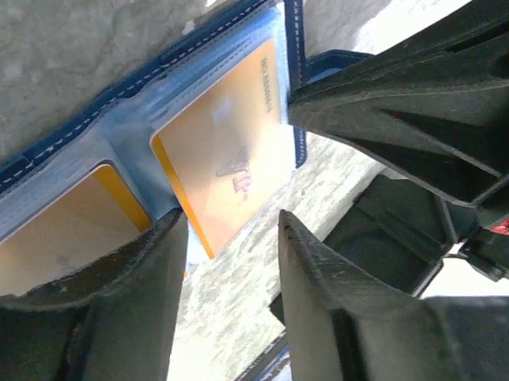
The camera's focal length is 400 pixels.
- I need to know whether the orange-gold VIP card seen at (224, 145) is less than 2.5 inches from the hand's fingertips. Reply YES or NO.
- YES
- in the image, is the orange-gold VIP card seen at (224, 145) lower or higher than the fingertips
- higher
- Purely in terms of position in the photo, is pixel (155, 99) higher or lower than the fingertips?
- higher
